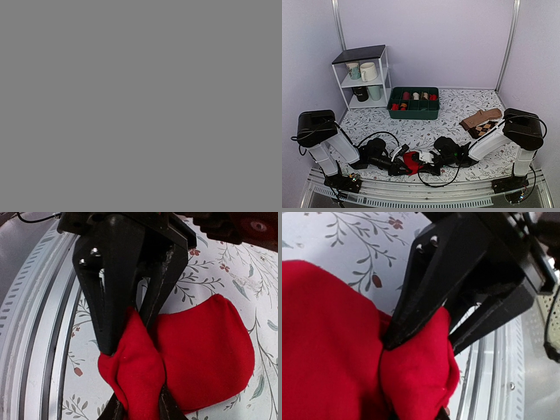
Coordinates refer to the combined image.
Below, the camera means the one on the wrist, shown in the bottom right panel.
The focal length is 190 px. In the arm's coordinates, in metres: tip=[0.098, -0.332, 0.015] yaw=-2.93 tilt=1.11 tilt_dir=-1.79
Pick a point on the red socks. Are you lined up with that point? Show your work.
Red socks: at (306, 362)
Spot straight below the gripper: (403, 411)
Offset right in the picture ≈ -0.059 m
Offset up in the picture ≈ 0.017 m
Picture right, in the arm's axes = (cos(yaw), sin(yaw)) = (cos(-2.93), sin(-2.93)) = (-0.978, -0.210)
Picture up, in the arm's axes = (-sin(yaw), cos(yaw)) = (0.210, -0.978)
Move = offset right · picture right + offset up · picture up = -0.059 · (-0.978, -0.210) + 0.017 · (0.210, -0.978) = (0.061, -0.004) m
New position = tip + move = (0.098, -0.332) + (0.061, -0.004) = (0.159, -0.336) m
Length of the move = √(0.061² + (-0.004)²) = 0.061 m
Lined up (within 0.02 m)? 0.061 ≥ 0.02, so no
